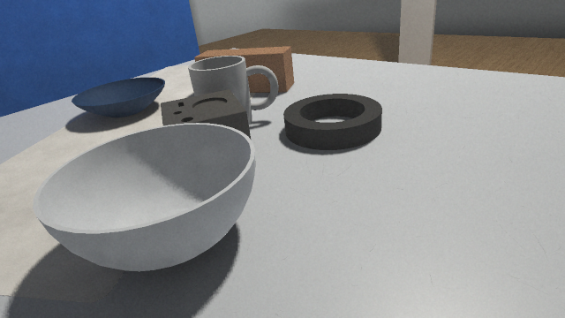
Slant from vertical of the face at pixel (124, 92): 51°
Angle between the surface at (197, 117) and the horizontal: 1°
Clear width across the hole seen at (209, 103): 37 mm
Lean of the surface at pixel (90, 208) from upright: 30°
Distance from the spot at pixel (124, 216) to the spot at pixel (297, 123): 198 mm
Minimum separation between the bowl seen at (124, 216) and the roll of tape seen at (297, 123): 104 mm
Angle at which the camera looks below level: 28°
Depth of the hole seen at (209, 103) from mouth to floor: 3 mm
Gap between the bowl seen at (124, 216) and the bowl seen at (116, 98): 217 mm
